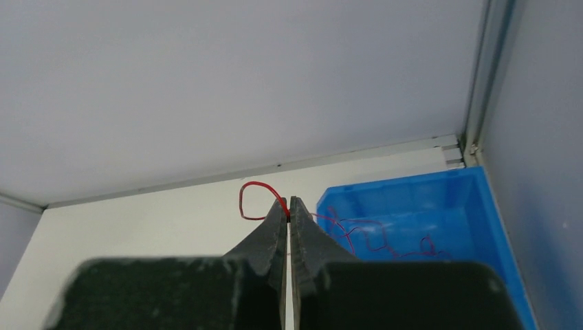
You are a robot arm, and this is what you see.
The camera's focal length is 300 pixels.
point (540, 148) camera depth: 12.1 inches
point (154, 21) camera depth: 13.9 inches
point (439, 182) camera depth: 15.7 inches
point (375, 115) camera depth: 19.4 inches
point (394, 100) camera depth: 18.1 inches
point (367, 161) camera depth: 22.2 inches
